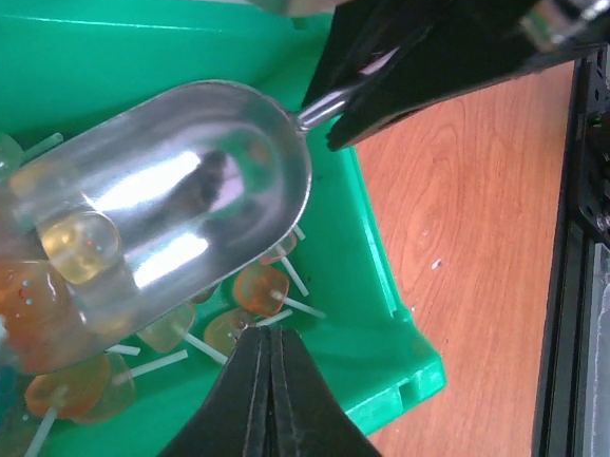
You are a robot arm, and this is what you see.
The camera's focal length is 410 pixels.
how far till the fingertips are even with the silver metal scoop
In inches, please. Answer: 2
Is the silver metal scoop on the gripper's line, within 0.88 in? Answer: nope
